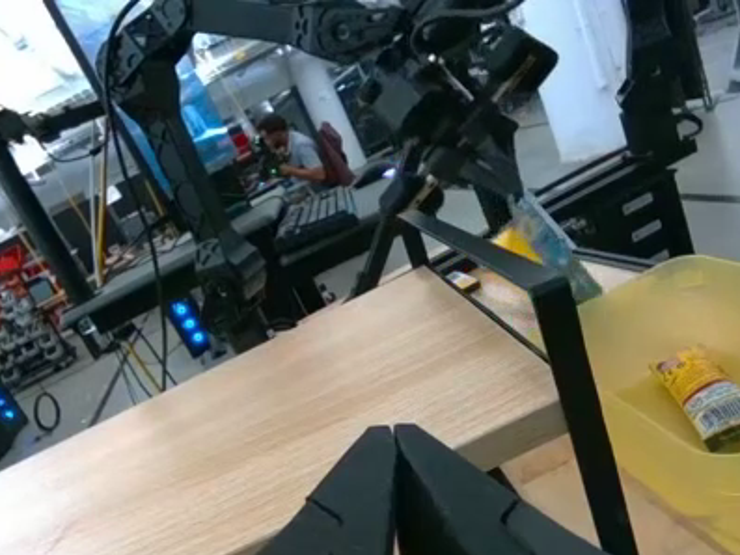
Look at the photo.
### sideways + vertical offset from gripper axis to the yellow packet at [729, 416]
8 inches to the right, then 4 inches down

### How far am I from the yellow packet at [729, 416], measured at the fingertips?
~12 inches

